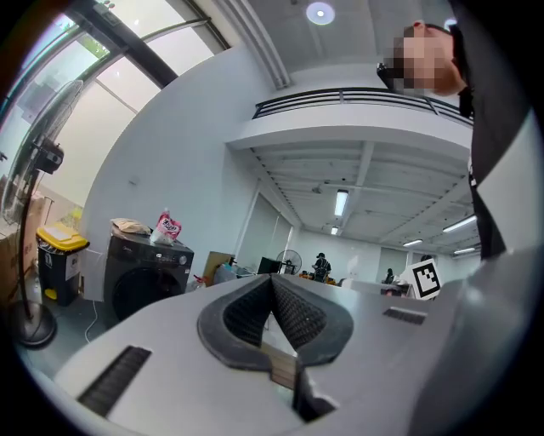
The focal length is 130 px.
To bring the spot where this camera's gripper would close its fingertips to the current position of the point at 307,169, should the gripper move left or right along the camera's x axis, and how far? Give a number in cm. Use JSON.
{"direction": "right", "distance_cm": 69.5}

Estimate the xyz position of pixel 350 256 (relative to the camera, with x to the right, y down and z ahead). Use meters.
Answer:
(3.642, 1.925, 5.029)

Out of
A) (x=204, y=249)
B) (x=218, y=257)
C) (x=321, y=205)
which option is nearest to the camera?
(x=204, y=249)

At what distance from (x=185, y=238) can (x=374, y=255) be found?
6842mm

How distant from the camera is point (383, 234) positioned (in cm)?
397.7

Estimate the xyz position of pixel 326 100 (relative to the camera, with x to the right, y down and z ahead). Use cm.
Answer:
(88.9, -176.9, 149.3)

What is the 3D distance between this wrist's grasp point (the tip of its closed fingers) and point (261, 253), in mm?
3734

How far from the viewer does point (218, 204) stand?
193.7 cm

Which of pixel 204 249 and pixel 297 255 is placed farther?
pixel 297 255

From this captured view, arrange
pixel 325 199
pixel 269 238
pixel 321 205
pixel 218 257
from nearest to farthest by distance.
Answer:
pixel 218 257 → pixel 325 199 → pixel 321 205 → pixel 269 238

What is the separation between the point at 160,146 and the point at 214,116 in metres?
0.920

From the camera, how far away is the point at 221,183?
6.282 ft

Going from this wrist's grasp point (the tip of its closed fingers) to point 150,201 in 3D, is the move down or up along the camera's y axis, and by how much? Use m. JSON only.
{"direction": "up", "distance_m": 0.188}

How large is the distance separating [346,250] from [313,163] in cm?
487.5

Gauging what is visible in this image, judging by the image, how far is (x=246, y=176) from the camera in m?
2.415

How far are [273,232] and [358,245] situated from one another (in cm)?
413.0

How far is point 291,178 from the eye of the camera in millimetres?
2732

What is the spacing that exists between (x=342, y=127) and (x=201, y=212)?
6.609ft

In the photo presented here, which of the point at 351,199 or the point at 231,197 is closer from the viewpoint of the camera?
the point at 231,197

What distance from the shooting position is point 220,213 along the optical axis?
1.998m

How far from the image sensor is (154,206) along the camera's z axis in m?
1.120

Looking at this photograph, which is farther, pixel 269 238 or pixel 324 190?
pixel 269 238

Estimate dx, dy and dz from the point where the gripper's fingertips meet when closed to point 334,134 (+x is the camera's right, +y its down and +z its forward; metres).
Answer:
(0.691, -0.914, 1.050)

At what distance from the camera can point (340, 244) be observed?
536.5cm

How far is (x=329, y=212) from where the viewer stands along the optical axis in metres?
3.858

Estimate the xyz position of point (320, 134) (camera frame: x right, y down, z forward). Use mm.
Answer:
(568, -885, 1227)

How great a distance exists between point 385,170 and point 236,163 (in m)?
2.488
